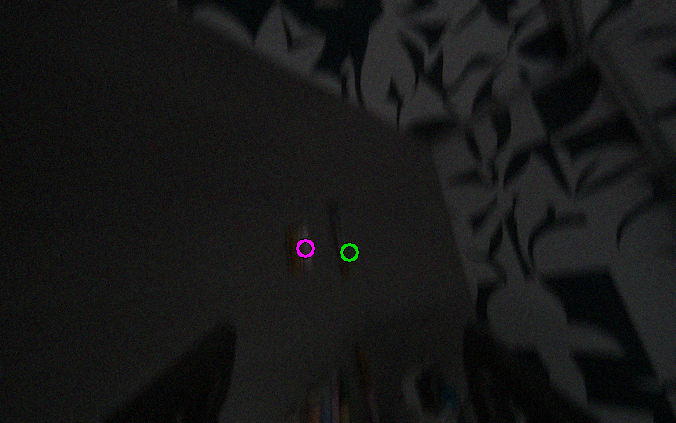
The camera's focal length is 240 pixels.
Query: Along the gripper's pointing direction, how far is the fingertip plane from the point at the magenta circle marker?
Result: Approximately 23.1 centimeters
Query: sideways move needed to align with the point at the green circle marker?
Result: Right by 1.0 centimeters
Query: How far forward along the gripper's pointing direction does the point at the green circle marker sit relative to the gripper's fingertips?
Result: Approximately 28.4 centimeters
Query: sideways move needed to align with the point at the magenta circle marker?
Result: Left by 5.8 centimeters
